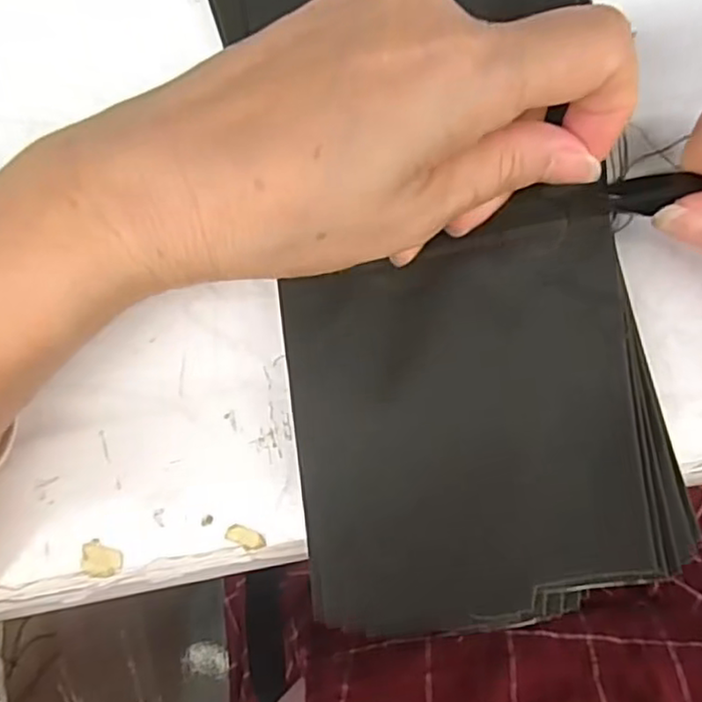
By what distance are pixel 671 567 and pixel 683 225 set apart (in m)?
0.111

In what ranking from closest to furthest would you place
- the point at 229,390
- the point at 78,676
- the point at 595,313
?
the point at 595,313
the point at 229,390
the point at 78,676

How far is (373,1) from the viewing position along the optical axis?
15.9 centimetres

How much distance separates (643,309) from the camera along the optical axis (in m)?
0.220

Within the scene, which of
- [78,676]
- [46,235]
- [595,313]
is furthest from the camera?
[78,676]

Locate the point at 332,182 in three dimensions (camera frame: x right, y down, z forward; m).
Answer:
(-0.004, -0.039, 0.156)

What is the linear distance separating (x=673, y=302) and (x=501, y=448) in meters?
0.081

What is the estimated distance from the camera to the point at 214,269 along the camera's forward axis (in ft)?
0.544

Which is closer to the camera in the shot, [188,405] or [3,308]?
[3,308]

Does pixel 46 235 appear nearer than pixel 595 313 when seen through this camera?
Yes

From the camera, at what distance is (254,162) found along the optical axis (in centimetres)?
15.3

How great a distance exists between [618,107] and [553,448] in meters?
0.105

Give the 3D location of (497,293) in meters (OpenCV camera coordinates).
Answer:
(0.047, -0.018, 0.207)

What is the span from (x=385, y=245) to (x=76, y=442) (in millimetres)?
144

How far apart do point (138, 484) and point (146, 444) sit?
0.014 metres

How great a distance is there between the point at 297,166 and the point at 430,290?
2.88 inches

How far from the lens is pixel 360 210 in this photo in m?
0.162

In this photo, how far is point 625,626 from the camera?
0.882 ft

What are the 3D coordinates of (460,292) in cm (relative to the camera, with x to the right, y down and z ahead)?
(3.6, -1.9, 21.0)

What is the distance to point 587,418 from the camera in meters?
0.207

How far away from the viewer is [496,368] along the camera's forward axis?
210 mm

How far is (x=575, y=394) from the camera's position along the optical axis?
206 mm

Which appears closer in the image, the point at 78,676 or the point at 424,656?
the point at 424,656
